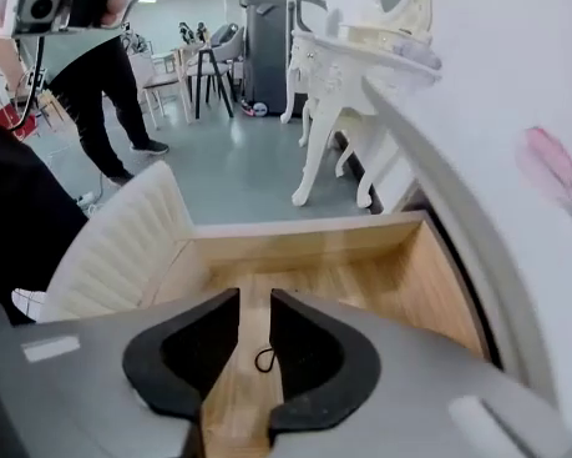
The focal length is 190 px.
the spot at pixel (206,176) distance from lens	41.8 inches
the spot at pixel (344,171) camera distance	47.8 inches
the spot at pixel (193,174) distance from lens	41.6 inches
